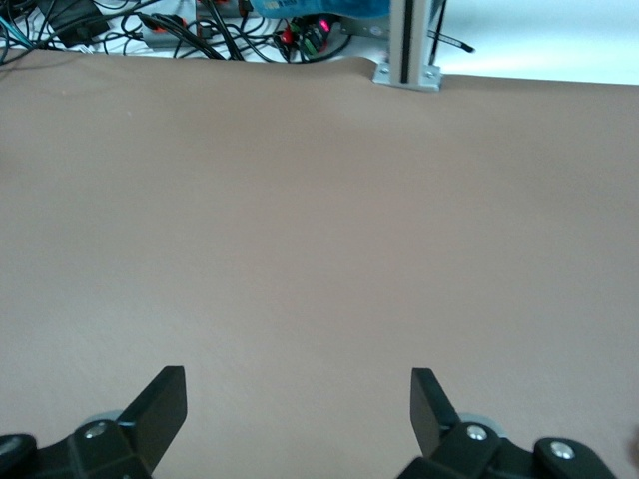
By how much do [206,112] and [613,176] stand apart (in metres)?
0.468

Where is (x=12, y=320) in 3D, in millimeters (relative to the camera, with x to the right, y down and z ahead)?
(-301, 75, 373)

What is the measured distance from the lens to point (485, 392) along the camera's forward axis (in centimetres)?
29.0

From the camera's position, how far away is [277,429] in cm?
29.4

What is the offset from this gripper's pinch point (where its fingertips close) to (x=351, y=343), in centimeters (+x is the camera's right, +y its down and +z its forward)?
(3.5, 2.1, 15.7)

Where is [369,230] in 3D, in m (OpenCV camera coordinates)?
(0.046, -0.013, 0.378)

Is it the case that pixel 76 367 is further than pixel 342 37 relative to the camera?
No

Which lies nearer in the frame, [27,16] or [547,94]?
[547,94]

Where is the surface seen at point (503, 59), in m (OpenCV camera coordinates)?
(0.235, -0.240, 0.498)

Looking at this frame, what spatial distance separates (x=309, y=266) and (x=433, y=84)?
0.924 ft

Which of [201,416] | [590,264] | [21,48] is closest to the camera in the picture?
[201,416]

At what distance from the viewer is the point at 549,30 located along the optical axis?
52.1 cm

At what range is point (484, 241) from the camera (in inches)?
14.04

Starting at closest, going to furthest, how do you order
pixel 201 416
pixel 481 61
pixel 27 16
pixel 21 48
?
pixel 201 416
pixel 481 61
pixel 21 48
pixel 27 16

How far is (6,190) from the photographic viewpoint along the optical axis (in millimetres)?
472

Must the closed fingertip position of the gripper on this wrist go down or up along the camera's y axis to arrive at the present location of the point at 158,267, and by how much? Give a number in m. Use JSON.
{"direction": "up", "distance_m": 0.038}

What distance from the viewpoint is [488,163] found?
1.327 feet

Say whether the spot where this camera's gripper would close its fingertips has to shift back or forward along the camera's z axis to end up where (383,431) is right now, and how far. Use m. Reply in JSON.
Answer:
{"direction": "forward", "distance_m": 0.120}

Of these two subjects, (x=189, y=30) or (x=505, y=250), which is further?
(x=189, y=30)

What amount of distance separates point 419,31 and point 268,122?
0.203 metres

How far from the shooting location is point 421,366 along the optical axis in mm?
305

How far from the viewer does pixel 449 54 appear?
0.515 meters

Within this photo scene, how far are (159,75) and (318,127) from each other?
277 millimetres

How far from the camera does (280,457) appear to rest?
28.3 cm

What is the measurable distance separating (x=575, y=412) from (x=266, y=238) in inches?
11.53

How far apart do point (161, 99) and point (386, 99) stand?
30.8 cm

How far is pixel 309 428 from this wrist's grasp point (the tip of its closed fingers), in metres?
0.149
